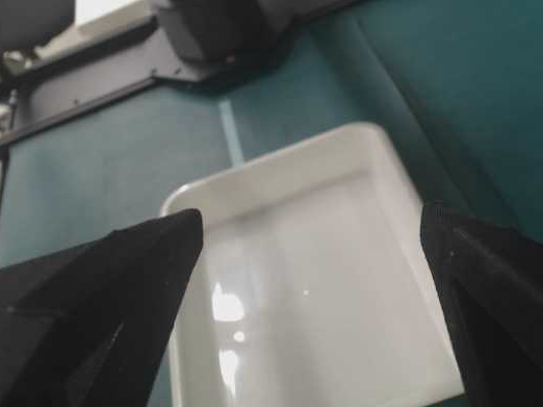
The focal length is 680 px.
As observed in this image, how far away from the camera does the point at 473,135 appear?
65.1 cm

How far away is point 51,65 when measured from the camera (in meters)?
1.021

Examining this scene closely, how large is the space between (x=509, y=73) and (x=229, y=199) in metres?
0.321

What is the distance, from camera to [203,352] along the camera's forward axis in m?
0.556

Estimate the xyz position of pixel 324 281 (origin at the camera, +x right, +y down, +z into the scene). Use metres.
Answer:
(0.044, 0.066, 0.567)

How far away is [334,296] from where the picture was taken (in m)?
0.553

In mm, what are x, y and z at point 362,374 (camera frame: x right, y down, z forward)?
(67, 125, 494)

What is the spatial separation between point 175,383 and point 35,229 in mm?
335

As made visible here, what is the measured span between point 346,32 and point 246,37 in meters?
0.128

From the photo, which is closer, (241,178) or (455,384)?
(455,384)

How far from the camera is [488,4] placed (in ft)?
2.592

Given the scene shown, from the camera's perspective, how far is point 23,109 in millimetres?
976

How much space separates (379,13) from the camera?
851mm

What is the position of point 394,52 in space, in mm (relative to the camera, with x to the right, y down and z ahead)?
(144, -176, 784)

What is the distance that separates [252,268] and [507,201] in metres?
0.231

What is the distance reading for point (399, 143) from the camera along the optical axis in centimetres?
66.8

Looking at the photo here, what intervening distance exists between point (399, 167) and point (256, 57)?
0.318 meters

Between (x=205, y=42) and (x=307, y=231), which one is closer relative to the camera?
(x=307, y=231)

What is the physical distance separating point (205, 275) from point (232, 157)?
0.170 metres

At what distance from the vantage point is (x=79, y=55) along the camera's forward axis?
40.04 inches

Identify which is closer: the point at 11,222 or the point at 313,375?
the point at 313,375
